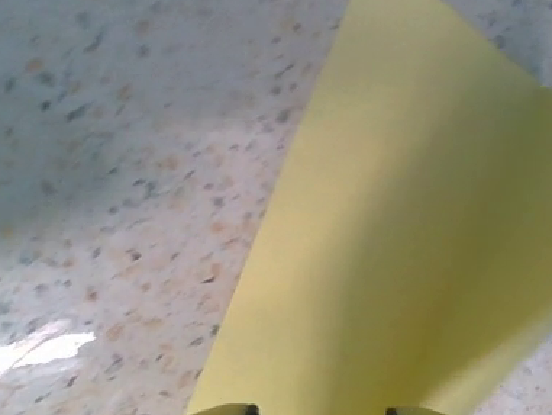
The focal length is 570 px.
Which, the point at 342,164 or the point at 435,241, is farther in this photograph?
the point at 435,241

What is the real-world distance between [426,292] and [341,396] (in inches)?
1.86

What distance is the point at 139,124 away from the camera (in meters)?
0.119

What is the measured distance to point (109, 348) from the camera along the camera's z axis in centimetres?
13.2

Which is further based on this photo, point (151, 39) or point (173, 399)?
point (173, 399)

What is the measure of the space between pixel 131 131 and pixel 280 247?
52mm

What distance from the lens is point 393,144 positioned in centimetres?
16.3

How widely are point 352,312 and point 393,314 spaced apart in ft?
0.067

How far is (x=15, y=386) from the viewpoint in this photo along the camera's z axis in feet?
0.400

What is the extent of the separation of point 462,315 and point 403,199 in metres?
0.066

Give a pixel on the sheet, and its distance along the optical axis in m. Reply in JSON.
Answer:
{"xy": [431, 240], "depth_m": 0.188}

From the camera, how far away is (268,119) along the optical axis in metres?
0.136

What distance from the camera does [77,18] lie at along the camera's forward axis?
106 millimetres

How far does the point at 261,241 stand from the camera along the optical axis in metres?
0.147

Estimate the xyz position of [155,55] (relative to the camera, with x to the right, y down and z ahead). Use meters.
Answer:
(-0.024, -0.030, 0.116)

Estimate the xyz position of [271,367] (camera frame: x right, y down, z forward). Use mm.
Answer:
(-1, 47, 165)

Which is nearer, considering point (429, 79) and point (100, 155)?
point (100, 155)

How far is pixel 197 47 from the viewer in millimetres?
121
